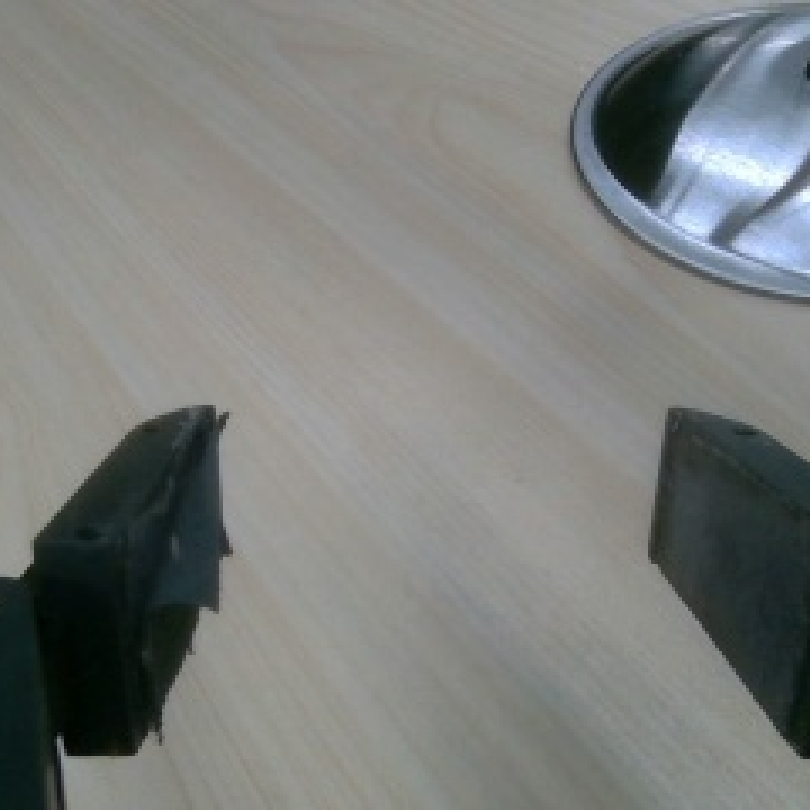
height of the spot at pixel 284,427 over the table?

Its height is 0.0cm.

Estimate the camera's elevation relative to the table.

The camera is at 15.8cm.

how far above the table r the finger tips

The drop is 6.1cm.

